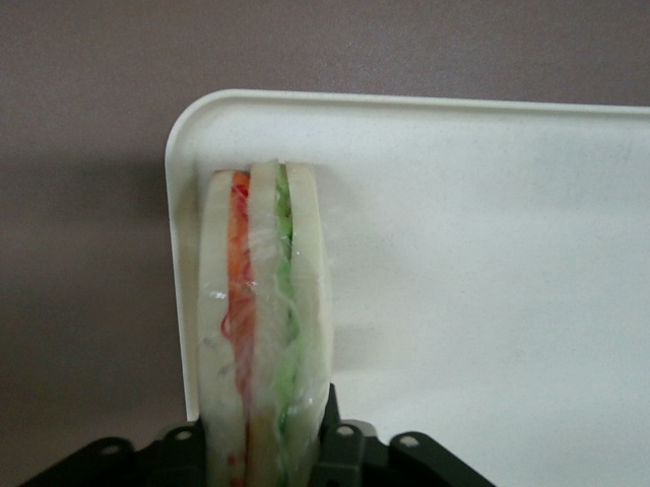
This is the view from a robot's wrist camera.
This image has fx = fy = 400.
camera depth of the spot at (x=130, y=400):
229 mm.
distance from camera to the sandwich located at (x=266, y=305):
128 mm.
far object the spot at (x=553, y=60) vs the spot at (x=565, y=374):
The spot at (x=565, y=374).
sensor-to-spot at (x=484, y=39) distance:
190 mm.
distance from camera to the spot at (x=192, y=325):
216 mm.
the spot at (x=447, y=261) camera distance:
218 mm.
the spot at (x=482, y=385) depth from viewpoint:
241 mm.
